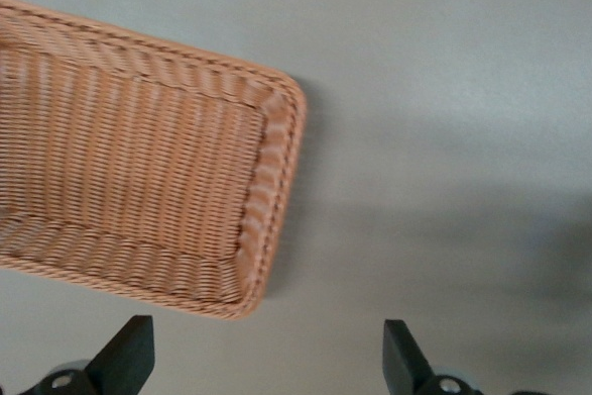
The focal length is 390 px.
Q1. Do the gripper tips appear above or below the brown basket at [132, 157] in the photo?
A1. below

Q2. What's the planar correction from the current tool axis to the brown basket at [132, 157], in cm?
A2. left 16.1 / up 7.7

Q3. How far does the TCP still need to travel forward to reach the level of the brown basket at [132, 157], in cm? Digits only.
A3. 25.7

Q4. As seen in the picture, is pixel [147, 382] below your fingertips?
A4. yes

